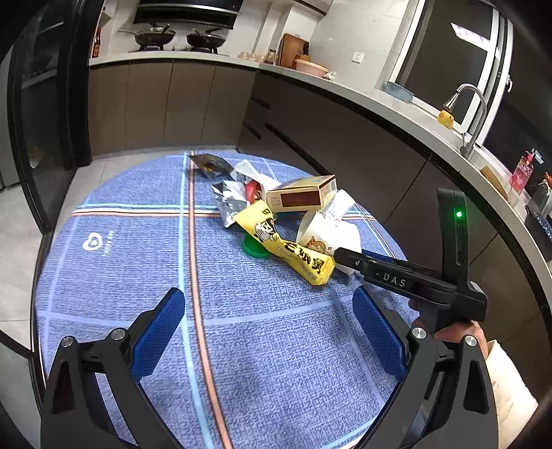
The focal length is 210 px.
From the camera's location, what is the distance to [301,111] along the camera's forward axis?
959 mm

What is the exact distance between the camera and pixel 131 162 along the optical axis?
1.19 metres

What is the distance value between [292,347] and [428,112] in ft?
4.73

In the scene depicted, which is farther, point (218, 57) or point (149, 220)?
point (218, 57)

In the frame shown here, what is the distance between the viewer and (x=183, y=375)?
128 millimetres

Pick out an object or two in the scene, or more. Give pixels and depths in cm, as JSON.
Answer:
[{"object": "tabletop", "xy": [121, 276], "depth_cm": 16.9}]

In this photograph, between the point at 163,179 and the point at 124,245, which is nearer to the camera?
the point at 124,245

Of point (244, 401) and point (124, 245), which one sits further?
point (124, 245)

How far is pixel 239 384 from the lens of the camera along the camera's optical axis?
13.7 cm

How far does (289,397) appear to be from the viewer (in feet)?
0.45

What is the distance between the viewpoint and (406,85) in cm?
94.4

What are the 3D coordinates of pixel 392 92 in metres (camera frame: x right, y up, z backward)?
(0.777, 0.886, -0.977)

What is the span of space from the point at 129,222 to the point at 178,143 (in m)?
1.45

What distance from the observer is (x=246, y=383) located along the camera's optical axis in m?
0.14

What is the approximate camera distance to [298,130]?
100.2cm

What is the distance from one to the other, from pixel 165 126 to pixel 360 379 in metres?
1.64

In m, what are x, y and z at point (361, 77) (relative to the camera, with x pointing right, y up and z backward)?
(0.634, 1.077, -1.094)

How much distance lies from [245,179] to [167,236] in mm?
122
